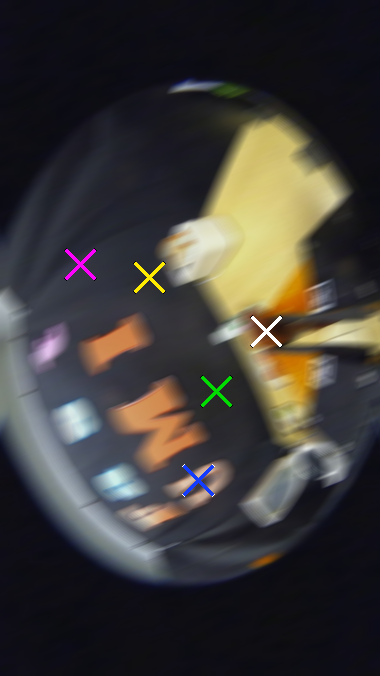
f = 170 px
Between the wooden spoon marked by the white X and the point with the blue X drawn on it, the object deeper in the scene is the point with the blue X drawn on it.
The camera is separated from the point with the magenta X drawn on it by 66 centimeters.
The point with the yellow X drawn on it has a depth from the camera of 77 centimeters.
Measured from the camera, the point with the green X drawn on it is 78 centimeters away.
